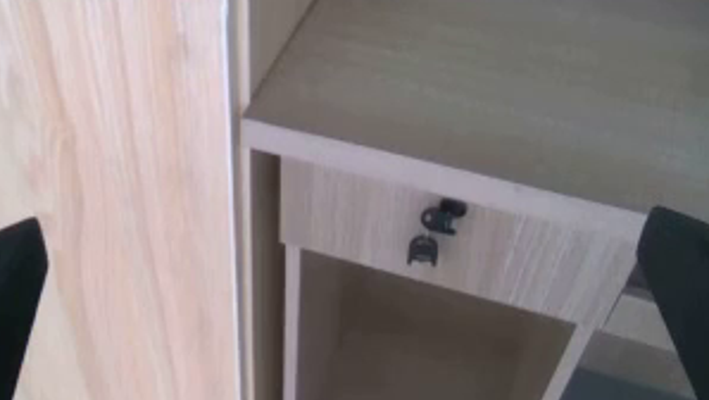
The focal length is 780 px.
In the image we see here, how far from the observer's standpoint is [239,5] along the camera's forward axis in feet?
1.85

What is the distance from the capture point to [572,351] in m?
0.72

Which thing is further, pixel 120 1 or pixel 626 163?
pixel 626 163

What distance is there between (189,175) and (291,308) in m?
0.20

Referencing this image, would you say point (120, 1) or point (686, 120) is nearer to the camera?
point (120, 1)

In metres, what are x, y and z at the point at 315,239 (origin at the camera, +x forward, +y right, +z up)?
(0.686, -0.036, -0.037)

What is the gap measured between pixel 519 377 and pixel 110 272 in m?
0.52

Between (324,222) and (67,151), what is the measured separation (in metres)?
0.24

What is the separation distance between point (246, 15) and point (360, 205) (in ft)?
0.58

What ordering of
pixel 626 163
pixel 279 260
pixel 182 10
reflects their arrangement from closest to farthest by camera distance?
1. pixel 182 10
2. pixel 626 163
3. pixel 279 260

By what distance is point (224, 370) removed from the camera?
83.1 cm

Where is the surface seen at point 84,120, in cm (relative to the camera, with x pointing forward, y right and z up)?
(64.7, -23.0, 6.7)

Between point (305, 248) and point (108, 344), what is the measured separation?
1.027 feet

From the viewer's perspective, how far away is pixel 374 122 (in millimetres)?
618

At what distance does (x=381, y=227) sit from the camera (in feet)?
2.13

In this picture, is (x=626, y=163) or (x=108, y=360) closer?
(x=626, y=163)

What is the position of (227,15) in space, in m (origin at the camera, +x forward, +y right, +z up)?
(0.555, -0.091, 0.128)

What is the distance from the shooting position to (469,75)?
673 mm

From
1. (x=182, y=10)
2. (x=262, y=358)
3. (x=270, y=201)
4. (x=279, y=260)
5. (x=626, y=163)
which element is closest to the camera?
(x=182, y=10)

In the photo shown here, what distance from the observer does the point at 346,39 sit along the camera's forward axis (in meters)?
0.69

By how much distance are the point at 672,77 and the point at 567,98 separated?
10.0cm

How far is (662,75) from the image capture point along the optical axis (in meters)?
0.69

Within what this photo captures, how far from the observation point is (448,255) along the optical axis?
2.167 feet
